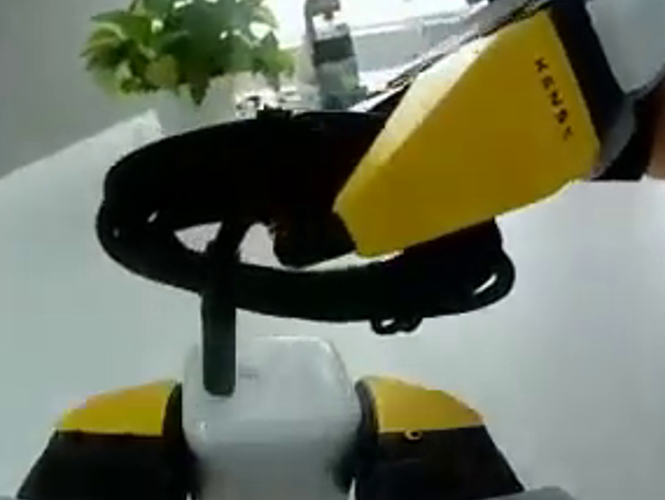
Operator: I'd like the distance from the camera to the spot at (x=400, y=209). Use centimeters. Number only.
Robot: 7.8
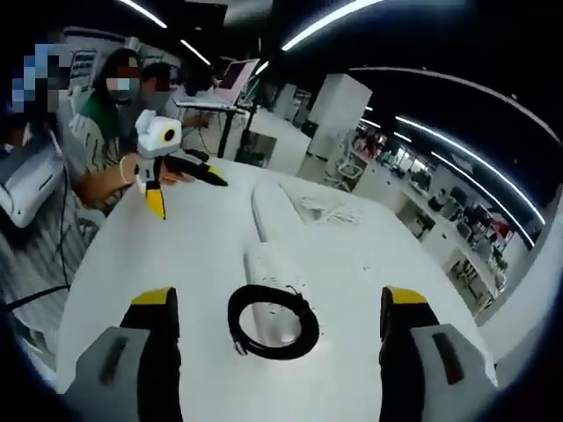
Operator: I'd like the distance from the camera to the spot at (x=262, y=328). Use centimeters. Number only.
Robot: 21.9
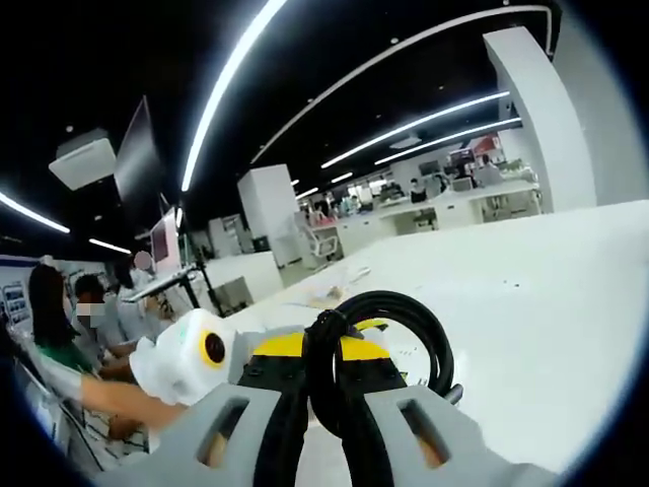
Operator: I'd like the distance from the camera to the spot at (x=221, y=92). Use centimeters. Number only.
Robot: 172.7
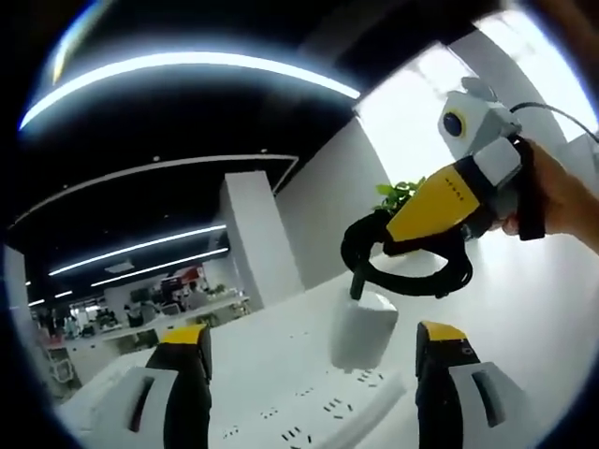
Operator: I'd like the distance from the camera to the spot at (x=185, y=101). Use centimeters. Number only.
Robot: 145.0
